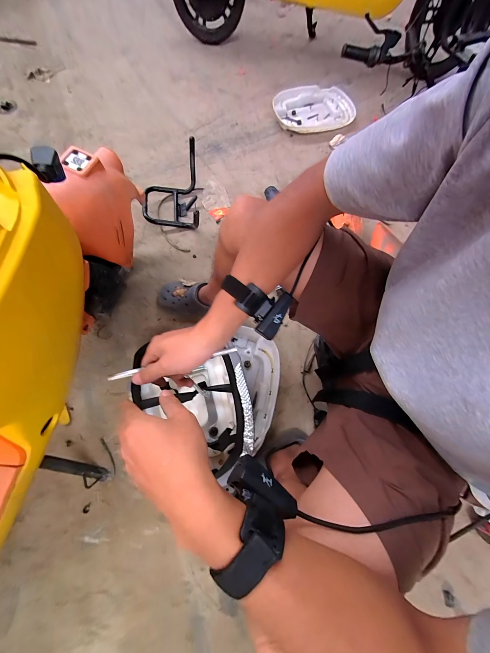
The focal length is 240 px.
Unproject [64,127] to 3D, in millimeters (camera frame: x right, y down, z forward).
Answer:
(-878, -971, 1163)

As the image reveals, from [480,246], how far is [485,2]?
49.69 inches

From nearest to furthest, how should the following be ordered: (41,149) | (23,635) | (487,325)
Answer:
(487,325), (41,149), (23,635)

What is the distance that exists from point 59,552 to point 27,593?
0.094m

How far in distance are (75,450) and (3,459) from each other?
0.249 meters

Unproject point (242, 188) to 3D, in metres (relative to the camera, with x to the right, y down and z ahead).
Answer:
(-0.012, -0.580, 1.006)

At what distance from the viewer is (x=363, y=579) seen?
0.198 meters

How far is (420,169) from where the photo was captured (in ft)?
0.676

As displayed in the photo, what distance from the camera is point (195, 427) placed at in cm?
23.8

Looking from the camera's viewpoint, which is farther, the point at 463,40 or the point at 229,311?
the point at 463,40

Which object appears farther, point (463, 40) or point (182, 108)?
point (182, 108)

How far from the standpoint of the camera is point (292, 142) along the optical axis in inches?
42.57

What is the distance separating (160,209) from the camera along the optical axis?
950 mm

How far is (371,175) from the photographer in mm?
232

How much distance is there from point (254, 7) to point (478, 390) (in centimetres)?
239.4

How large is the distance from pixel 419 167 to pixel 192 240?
30.93 inches

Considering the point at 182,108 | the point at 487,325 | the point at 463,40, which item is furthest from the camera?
the point at 182,108

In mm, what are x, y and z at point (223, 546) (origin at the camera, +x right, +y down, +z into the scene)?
(-16, 165, 179)

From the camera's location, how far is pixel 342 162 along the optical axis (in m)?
0.250

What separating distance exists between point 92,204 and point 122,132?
0.980m

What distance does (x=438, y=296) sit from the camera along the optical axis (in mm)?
228

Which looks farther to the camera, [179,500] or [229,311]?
[229,311]

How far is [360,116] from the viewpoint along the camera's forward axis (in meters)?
1.206
